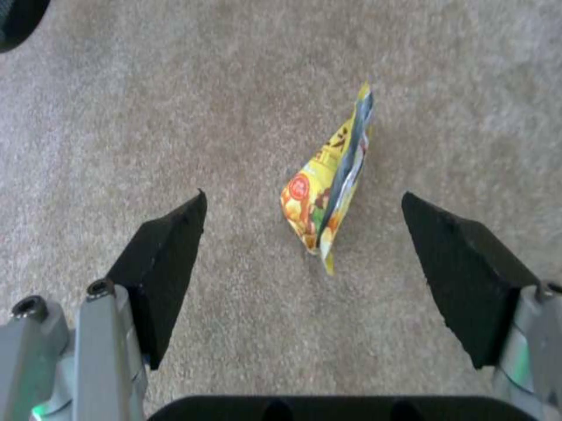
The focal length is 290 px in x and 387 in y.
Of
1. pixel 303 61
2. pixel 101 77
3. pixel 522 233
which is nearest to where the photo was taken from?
pixel 522 233

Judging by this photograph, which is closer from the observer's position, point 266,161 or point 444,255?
point 444,255

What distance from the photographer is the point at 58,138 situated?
35.2 centimetres

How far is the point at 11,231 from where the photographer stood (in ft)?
1.084

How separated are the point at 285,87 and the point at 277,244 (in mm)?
119

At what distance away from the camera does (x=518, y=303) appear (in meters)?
0.076

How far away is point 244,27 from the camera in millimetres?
314

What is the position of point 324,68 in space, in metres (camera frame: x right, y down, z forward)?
(0.040, -0.101, 0.269)

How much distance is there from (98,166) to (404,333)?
1.089 ft

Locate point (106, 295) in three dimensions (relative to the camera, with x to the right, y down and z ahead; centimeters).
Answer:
(-4.6, 1.7, 7.5)

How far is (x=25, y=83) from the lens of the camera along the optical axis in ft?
1.340

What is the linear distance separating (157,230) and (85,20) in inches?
17.77

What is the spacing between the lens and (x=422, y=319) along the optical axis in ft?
0.630

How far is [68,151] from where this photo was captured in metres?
0.339

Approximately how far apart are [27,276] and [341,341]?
0.337 m

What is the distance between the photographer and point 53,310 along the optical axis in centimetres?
8.0

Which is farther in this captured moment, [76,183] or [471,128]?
[76,183]
